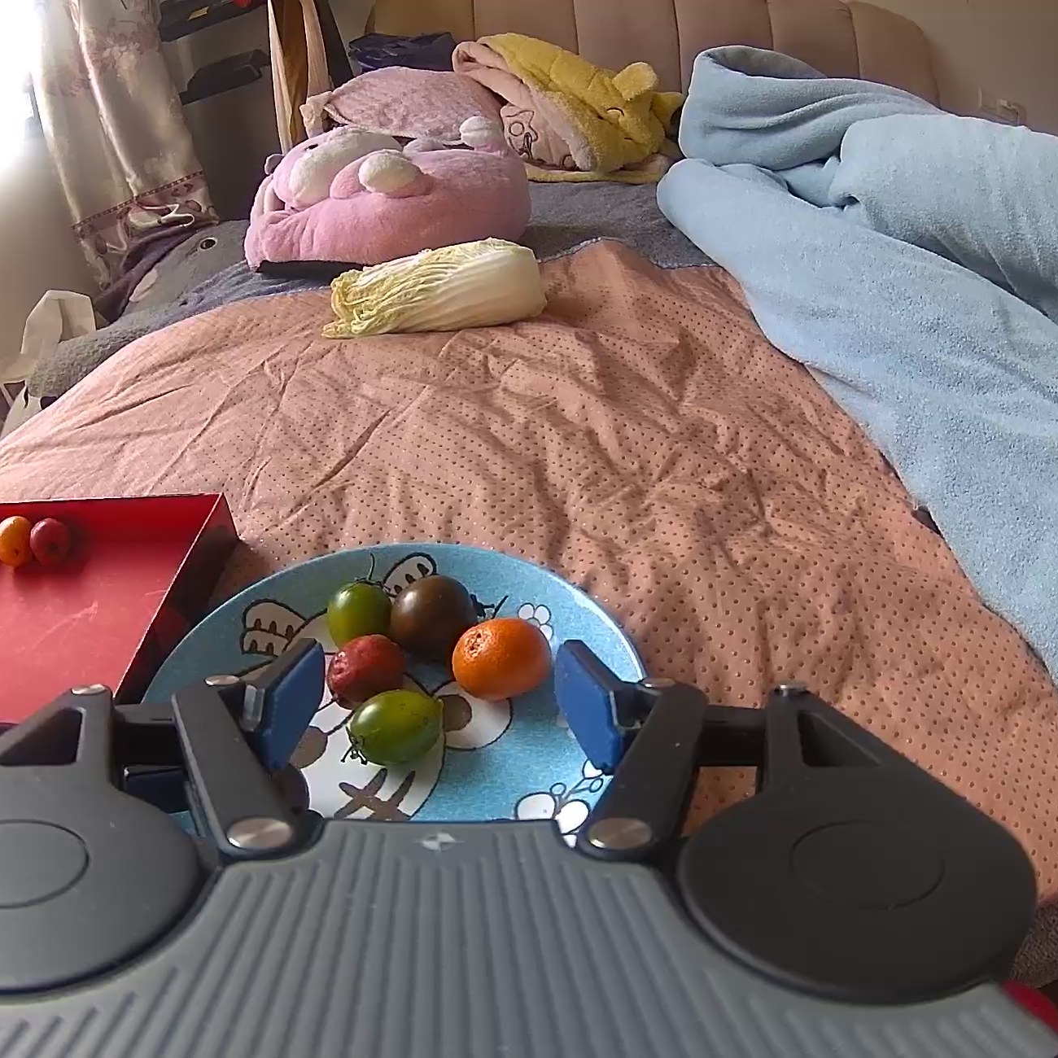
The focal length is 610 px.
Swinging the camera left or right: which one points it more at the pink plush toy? Left
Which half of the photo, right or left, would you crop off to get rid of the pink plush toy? Left
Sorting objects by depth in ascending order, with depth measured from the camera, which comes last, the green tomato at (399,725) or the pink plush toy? The pink plush toy
